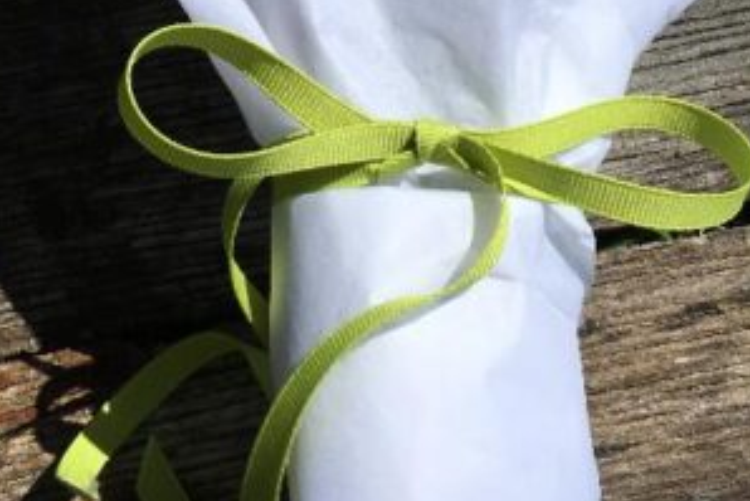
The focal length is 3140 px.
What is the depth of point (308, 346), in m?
0.58
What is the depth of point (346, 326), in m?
0.57
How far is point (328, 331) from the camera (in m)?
0.58
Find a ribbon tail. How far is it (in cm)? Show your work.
Position in the image: (149, 401)
Opposite edges: (56, 474), (240, 338)
Apparent size = √((240 − 56)² + (474 − 338)²) = 229 px
True size ≈ 4.5 cm
Distance from the camera = focal length × true size ÷ apparent size = 3140 × 4.5 ÷ 229 = 61.7 cm
